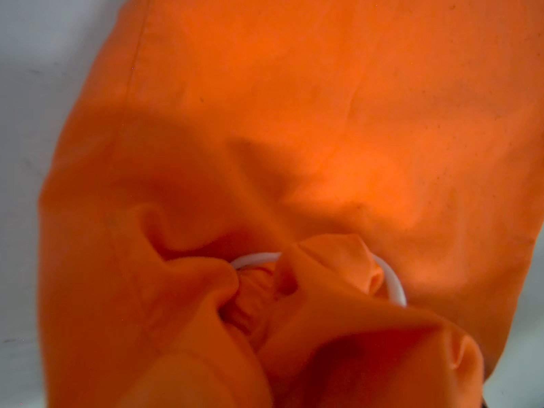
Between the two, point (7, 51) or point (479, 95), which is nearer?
point (7, 51)

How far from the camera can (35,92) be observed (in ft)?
0.22

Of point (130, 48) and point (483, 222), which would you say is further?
point (483, 222)

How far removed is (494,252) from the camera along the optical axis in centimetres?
20.8

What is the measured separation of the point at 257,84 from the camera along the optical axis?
0.10 m

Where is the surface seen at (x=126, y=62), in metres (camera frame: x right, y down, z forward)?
(-0.050, -0.046, 0.074)

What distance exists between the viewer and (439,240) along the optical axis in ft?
0.55

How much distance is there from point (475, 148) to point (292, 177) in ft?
0.51

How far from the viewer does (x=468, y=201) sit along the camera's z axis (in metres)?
0.18

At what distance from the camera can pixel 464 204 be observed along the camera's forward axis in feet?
0.59

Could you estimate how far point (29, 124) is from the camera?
0.222 feet

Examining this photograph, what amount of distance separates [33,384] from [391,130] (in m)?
0.19

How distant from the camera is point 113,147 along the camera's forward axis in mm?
75

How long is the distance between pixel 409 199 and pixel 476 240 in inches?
3.76

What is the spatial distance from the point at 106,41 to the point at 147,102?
0.075ft

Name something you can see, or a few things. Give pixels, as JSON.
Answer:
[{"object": "white drawstring", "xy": [393, 282]}]

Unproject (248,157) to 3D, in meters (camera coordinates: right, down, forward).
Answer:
(-0.011, -0.019, 0.098)
